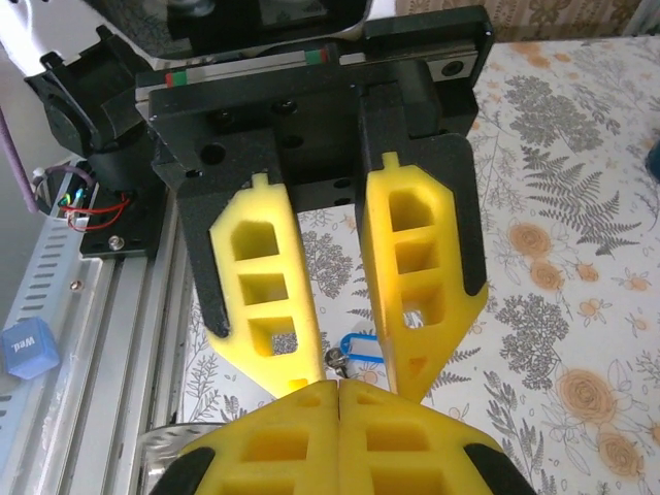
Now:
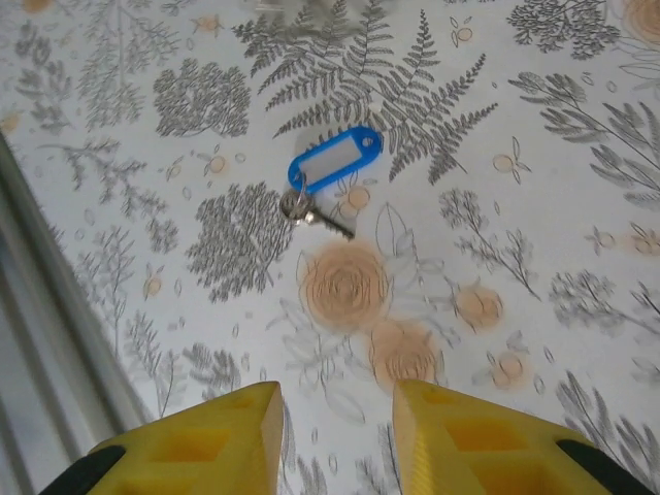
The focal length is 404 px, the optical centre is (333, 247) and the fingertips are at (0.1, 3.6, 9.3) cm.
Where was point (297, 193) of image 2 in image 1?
[341, 353]
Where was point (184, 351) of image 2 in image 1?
[224, 395]
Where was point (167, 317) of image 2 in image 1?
[227, 370]
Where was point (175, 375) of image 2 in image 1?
[211, 406]
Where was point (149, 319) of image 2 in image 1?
[216, 363]
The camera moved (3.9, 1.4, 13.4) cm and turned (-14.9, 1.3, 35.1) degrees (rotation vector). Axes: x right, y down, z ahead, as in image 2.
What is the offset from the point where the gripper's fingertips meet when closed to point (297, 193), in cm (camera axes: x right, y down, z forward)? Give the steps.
Same point in image 1: (341, 353)
Lens distortion: small
With the camera's turn undone = (341, 353) rotated by (14.9, -1.3, -35.1) degrees = (359, 232)
Disparity in x = 359 - 297 = 62 px
Pixels from centre = 359 - 333 = 26 px
Depth = (focal length · move right - pixels from centre · move ahead) / disparity = (404 · 3.9 - 26 · 13.4) / 62 = (1575.6 - 348.4) / 62 = 1227.2 / 62 = 19.8 cm
Right of the camera = (x - centre x) · depth / focal length = (297 - 333) · 19.8 / 404 = -1.8 cm
Down from the camera = (y - centre y) · depth / focal length = (193 - 247) · 19.8 / 404 = -2.6 cm
From the fingertips = (right, down, depth) - fingertips = (-1.8, -2.6, 19.8) - (0.1, 3.6, 9.3) = (-1.9, -6.2, 10.5) cm
Between the fingers? no
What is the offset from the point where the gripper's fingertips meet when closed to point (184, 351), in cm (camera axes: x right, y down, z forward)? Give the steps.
Same point in image 1: (224, 395)
Lens distortion: small
With the camera's turn undone = (224, 395) rotated by (14.9, -1.3, -35.1) degrees = (291, 325)
Disparity in x = 291 - 184 = 107 px
Pixels from centre = 291 - 333 = -42 px
Depth = (focal length · move right - pixels from centre · move ahead) / disparity = (404 · 3.9 - (-42) · 13.4) / 107 = (1575.6 - (-562.8)) / 107 = 2138.4 / 107 = 20.0 cm
Right of the camera = (x - centre x) · depth / focal length = (184 - 333) · 20.0 / 404 = -7.4 cm
Down from the camera = (y - centre y) · depth / focal length = (351 - 247) · 20.0 / 404 = 5.1 cm
From the fingertips = (right, down, depth) - fingertips = (-7.4, 5.1, 20.0) - (0.1, 3.6, 9.3) = (-7.5, 1.5, 10.7) cm
Between the fingers? no
